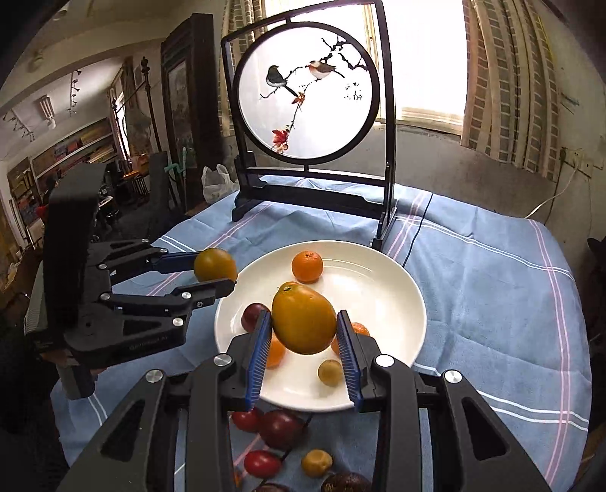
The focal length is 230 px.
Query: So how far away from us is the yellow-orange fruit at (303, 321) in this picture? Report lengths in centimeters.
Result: 11.3 centimeters
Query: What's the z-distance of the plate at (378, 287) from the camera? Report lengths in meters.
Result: 0.310 meters
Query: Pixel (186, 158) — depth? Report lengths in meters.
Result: 1.512 meters
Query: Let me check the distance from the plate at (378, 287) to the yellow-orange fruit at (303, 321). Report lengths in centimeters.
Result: 22.3 centimeters
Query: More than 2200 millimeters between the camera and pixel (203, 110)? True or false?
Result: false
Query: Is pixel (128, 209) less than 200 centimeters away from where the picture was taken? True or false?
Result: false
